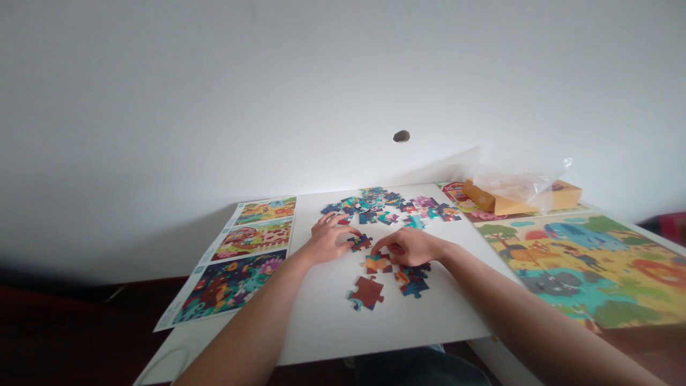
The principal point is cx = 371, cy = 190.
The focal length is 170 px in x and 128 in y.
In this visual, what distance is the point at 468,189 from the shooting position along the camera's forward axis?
0.48m

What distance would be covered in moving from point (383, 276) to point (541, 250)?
314 millimetres

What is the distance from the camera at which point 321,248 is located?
0.30 metres

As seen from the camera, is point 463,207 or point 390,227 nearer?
point 390,227

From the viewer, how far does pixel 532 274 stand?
0.28m

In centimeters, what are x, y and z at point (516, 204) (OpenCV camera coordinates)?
(34.4, 4.5, 39.7)

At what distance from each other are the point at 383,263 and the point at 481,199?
326 millimetres

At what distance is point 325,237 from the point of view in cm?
31.3

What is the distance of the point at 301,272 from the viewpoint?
27.4 cm

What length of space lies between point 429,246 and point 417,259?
34 millimetres

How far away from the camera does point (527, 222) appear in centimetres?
38.5

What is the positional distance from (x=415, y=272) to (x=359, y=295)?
0.350 feet

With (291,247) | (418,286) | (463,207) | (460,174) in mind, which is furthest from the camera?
(460,174)

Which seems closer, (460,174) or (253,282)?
(253,282)

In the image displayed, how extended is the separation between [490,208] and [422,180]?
8.53 inches

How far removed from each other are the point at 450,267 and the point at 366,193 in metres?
0.34

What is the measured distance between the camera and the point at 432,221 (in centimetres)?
40.8

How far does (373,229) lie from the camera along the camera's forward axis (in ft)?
1.30

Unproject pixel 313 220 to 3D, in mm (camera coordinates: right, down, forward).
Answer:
(-153, 104, 438)

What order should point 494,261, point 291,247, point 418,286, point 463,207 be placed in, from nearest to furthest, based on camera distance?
1. point 418,286
2. point 494,261
3. point 291,247
4. point 463,207

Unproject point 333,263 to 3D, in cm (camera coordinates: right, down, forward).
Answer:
(-7.3, 18.8, 32.2)

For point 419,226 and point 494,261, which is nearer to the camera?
point 494,261

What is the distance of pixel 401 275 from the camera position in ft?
0.97
